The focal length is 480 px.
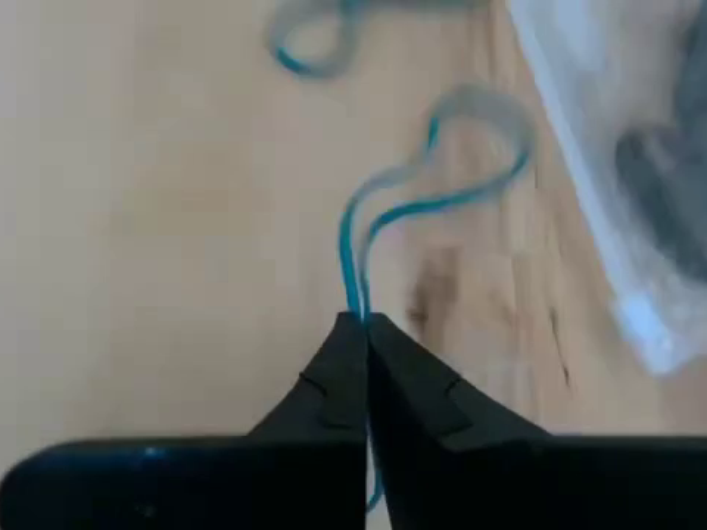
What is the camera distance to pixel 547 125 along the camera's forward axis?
6.76 inches

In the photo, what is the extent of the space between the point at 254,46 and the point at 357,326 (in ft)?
0.331

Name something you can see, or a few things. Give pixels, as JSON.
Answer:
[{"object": "teal rubber band", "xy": [419, 199]}]

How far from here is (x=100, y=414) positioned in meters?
0.117

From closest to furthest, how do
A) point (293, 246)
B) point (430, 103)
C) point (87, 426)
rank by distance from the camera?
1. point (87, 426)
2. point (293, 246)
3. point (430, 103)

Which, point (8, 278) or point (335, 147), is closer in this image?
point (8, 278)

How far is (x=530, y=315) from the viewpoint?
0.156 m

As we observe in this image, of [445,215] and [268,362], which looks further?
[445,215]

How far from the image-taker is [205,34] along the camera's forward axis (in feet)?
0.476

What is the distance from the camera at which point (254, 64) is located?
5.80 inches

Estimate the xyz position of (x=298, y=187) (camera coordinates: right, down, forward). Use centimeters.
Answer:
(-1.7, -2.3, 14.3)

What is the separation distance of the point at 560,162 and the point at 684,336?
0.068 m

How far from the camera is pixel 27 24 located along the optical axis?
13.1 cm

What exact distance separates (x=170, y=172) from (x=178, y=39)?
44 mm

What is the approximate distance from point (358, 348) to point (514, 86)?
5.05 inches

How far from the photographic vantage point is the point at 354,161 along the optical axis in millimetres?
150

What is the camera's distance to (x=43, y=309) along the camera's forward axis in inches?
4.63

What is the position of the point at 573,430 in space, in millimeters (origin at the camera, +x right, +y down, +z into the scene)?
(68, 51, 152)
